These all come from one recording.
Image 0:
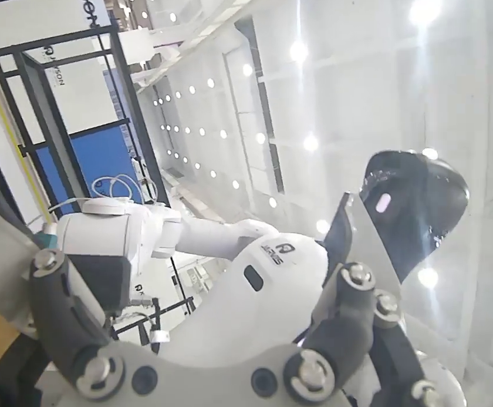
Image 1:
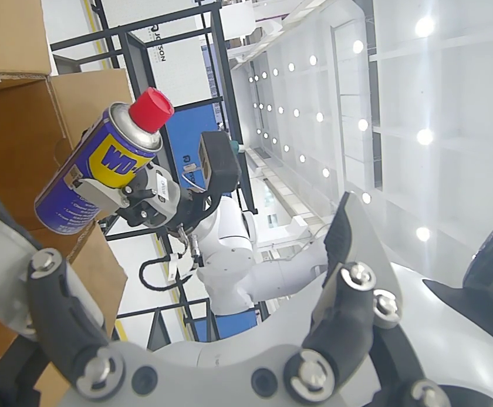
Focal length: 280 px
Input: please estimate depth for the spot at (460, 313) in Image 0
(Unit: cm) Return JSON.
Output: {"result_cm": 492.8}
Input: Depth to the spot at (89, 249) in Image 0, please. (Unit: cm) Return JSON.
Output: {"result_cm": 28.0}
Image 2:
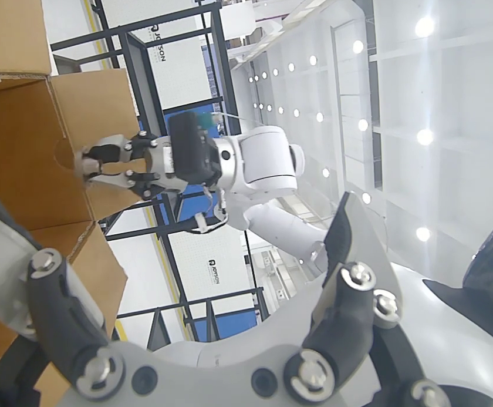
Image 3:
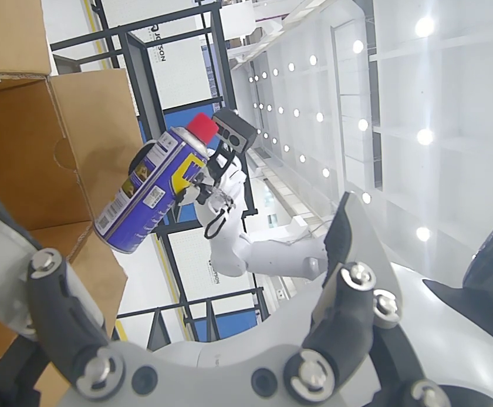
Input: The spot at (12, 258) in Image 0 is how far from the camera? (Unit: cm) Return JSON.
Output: {"result_cm": 7.4}
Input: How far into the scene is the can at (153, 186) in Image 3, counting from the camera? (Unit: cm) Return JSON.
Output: {"result_cm": 31.5}
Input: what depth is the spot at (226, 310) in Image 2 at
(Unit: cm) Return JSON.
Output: {"result_cm": 392.0}
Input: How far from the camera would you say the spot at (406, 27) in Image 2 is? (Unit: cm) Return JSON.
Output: {"result_cm": 480.2}
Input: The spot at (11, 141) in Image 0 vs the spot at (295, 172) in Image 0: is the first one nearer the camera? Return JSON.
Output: {"result": true}
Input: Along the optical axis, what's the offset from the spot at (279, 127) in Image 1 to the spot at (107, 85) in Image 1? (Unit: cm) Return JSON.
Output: {"result_cm": -725.7}
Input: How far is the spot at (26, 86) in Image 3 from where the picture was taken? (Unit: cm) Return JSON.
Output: {"result_cm": 32.7}
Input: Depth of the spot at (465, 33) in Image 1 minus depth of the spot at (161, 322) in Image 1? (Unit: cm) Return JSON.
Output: {"result_cm": 242.0}
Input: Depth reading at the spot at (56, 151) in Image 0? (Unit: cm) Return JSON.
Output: {"result_cm": 91.9}
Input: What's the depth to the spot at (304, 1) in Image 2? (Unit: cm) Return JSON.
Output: {"result_cm": 552.0}
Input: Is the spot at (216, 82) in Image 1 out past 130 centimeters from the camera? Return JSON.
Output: {"result": true}
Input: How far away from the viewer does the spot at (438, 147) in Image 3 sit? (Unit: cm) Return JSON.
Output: {"result_cm": 493.1}
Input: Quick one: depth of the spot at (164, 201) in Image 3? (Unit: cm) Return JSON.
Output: {"result_cm": 32.6}
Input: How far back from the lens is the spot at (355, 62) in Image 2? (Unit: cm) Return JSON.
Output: {"result_cm": 582.9}
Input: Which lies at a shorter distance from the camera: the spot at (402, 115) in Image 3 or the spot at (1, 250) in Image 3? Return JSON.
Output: {"result": "spot at (1, 250) in Image 3"}
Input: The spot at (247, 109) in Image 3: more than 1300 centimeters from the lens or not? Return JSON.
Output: {"result": false}
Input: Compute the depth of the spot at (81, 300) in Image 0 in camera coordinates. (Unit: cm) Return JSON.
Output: {"result_cm": 7.4}
